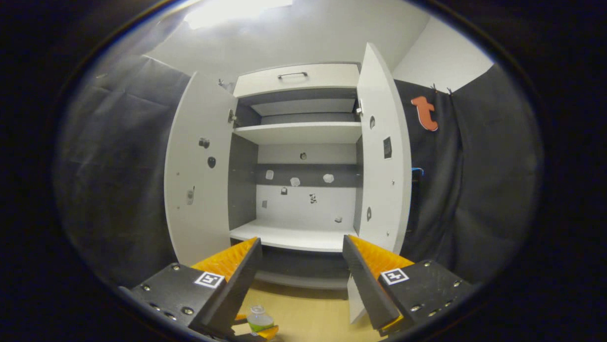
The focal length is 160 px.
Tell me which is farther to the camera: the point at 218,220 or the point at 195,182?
the point at 218,220

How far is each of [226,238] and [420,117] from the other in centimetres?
131.6

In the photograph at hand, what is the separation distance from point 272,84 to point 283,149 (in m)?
0.400

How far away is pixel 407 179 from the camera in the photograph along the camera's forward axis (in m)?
0.202

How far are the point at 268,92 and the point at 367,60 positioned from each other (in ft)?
1.313

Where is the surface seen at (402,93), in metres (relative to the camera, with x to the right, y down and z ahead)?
(0.697, -0.616, 0.827)

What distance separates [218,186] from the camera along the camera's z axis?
47.9 centimetres

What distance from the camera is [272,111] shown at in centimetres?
77.7

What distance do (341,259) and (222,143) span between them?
31.01 inches

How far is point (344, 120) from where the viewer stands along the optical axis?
77.9 centimetres

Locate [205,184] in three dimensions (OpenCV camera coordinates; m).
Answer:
(-0.297, 0.046, 0.415)

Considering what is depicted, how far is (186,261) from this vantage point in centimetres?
27.4

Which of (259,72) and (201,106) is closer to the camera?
(201,106)

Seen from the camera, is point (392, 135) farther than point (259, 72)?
No

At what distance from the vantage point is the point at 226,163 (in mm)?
532

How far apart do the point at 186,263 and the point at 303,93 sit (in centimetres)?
77.3

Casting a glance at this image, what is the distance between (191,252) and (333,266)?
59.0cm

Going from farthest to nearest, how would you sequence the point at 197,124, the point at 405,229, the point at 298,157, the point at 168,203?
the point at 298,157
the point at 197,124
the point at 168,203
the point at 405,229

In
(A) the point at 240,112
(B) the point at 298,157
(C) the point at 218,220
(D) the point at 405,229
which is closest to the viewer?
(D) the point at 405,229

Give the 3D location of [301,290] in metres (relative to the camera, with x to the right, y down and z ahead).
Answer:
(-0.005, 0.501, 0.432)

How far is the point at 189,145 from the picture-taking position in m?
0.340

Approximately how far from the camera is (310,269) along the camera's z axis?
0.576m

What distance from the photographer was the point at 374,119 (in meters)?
0.342
